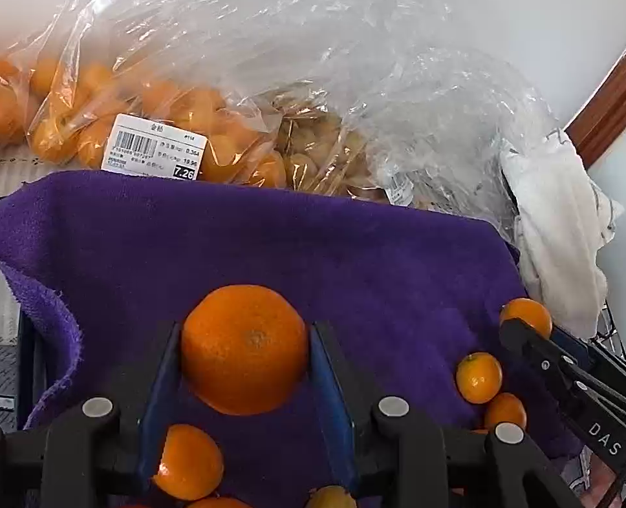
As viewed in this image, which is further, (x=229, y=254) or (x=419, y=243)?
(x=419, y=243)

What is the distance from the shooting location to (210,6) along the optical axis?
20.4cm

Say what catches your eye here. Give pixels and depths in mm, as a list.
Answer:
- purple towel (315, 248): 243 mm

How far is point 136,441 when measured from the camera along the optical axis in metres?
0.066

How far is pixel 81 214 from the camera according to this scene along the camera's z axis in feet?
0.532

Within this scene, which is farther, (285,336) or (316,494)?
(316,494)

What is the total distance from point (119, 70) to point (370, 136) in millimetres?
177

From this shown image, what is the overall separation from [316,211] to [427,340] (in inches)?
4.48

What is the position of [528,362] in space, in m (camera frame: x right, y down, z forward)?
(0.124, 0.061, 0.196)

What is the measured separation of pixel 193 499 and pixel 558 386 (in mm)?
182

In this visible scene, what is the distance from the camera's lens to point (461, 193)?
0.339 metres

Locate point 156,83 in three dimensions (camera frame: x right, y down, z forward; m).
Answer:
(-0.093, -0.104, 0.212)

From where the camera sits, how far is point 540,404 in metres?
0.250

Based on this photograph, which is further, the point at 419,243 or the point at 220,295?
the point at 419,243

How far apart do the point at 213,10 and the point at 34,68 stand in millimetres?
117

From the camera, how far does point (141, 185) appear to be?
0.179 meters

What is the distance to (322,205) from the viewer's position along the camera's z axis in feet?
0.762

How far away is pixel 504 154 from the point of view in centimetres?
38.6
